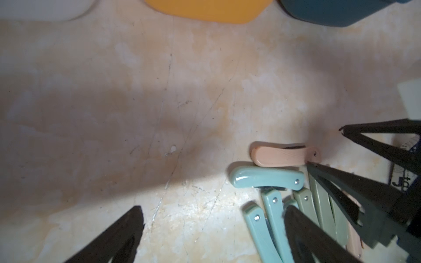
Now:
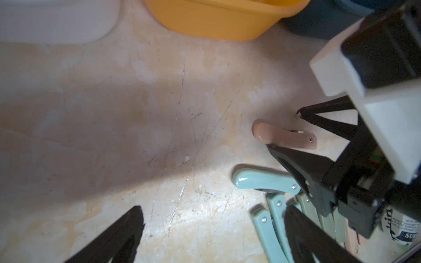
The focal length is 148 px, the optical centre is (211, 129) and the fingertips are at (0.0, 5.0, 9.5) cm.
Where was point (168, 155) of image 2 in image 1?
[152, 144]
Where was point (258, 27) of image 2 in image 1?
[253, 9]
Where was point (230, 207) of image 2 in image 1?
[220, 203]
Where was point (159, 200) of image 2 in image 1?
[142, 192]
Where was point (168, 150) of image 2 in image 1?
[152, 139]
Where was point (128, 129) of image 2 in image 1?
[109, 115]
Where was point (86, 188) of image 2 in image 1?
[62, 176]
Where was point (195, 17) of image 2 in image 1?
out of view
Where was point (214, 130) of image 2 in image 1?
[203, 120]
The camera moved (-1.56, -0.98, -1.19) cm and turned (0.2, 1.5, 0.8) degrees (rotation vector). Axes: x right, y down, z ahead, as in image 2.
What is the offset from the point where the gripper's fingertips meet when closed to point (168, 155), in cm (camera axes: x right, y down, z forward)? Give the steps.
Match in image 1: (152, 144)
Lens distortion: small
With the camera's turn undone = (152, 144) rotated by (-0.2, -1.5, -0.8) degrees = (148, 146)
Shift in x = 148 − 168 = -20 px
Pixels from centre = 148 − 211 = -63 px
Depth = (focal length × move right − pixels from centre × move ahead) ÷ shift = (148 × (-1.56) − (-63) × (-1.19)) ÷ (-20) = (-230.88 − 74.97) ÷ (-20) = -305.85 ÷ (-20) = 15.3 cm
Right of the camera ≈ -4.5 cm
Down from the camera ≈ 2.4 cm
From the fingertips = (right, down, depth) − fingertips = (-4.5, 2.4, 15.3) − (0.0, 5.0, 9.5) = (-4.5, -2.6, 5.8) cm
Would the fingertips close on that exact spot? no
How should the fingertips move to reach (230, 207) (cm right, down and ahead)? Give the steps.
Match in image 1: (220, 203)
Lens distortion: small
With the camera's turn undone = (220, 203) rotated by (-0.2, -1.5, -0.8) degrees = (217, 203)
Shift in x = 217 − 230 = -13 px
Pixels from centre = 217 − 211 = 6 px
Depth = (focal length × move right − pixels from centre × move ahead) ÷ shift = (148 × (-1.56) − 6 × (-1.19)) ÷ (-13) = (-230.88 − (-7.14)) ÷ (-13) = -223.74 ÷ (-13) = 17.2 cm
Right of the camera ≈ 2.3 cm
Down from the camera ≈ 8.5 cm
From the fingertips = (right, down, depth) − fingertips = (2.3, 8.5, 17.2) − (0.0, 5.0, 9.5) = (2.3, 3.5, 7.7) cm
Would the fingertips close on that exact spot? no
